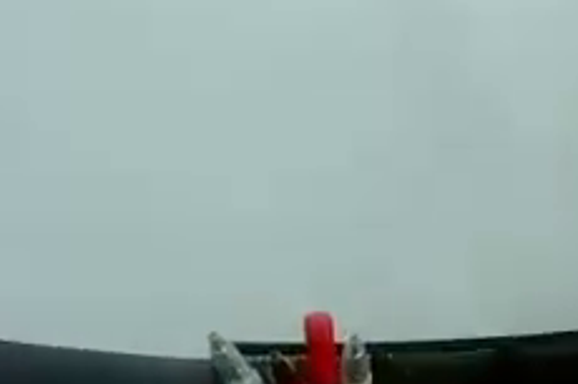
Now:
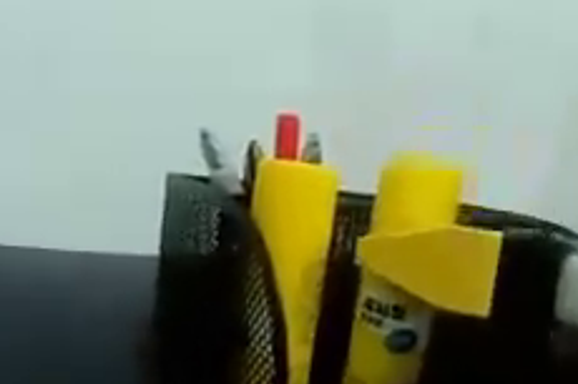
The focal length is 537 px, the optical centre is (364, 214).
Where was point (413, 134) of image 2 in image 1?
[546, 207]
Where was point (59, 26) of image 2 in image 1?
[143, 125]
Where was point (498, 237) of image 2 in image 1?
moved
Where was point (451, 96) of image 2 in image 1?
out of view
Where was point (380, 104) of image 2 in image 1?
[508, 177]
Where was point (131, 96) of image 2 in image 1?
[229, 194]
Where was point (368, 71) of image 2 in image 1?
[491, 143]
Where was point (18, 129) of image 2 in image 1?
[111, 234]
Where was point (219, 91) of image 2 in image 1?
[326, 181]
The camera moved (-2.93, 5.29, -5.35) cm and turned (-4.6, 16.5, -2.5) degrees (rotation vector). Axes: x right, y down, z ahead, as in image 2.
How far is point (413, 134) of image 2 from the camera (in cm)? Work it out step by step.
Same point in image 1: (546, 207)
Lens distortion: too large to triangulate
Depth by eye ≈ 71.7 cm
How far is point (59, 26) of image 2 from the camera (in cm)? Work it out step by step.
Same point in image 1: (143, 125)
Lens distortion: too large to triangulate
Depth by eye ≈ 43.7 cm
